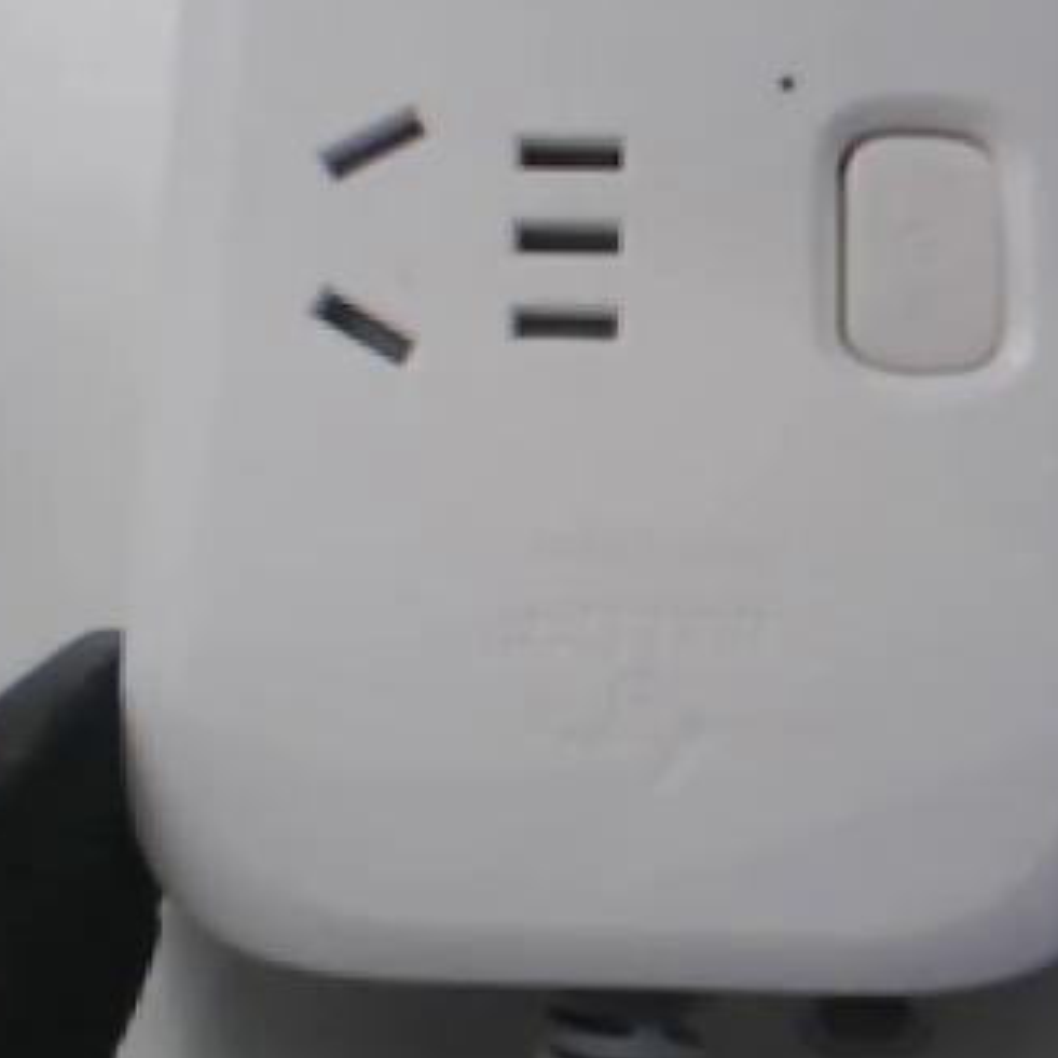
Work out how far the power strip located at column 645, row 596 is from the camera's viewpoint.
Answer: That's 4.1 in.
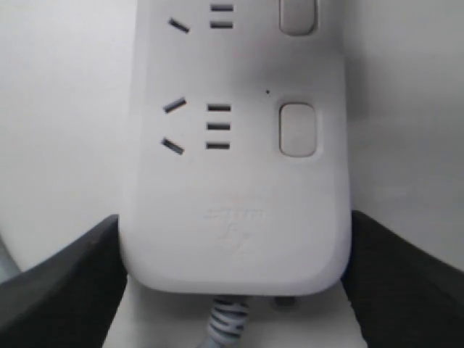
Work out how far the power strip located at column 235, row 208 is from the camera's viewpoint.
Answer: That's 4.1 in.
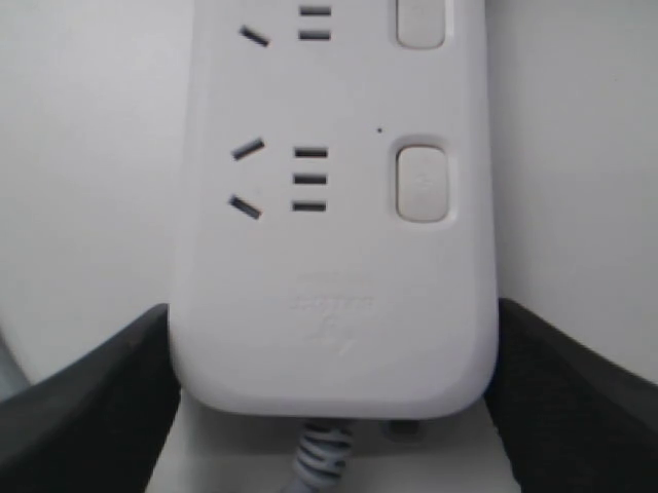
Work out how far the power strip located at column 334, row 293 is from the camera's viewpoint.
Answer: That's 4.1 in.
